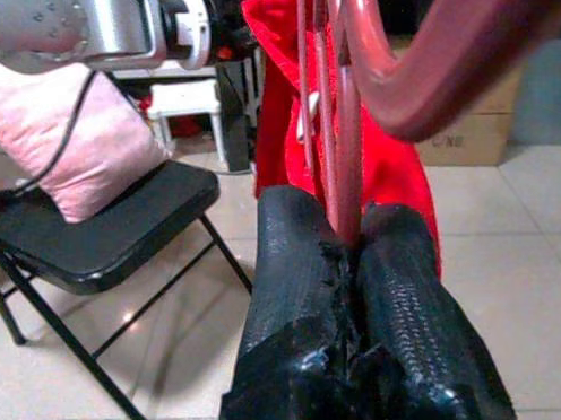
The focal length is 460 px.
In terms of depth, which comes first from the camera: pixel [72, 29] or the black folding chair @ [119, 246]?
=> That would be pixel [72, 29].
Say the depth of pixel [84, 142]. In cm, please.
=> Somewhere near 88.1 cm.
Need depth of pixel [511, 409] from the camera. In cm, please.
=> Depth: 6.3 cm.
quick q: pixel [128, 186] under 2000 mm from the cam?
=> yep
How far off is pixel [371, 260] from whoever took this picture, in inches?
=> About 2.9 in.
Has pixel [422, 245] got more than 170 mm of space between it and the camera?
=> nope
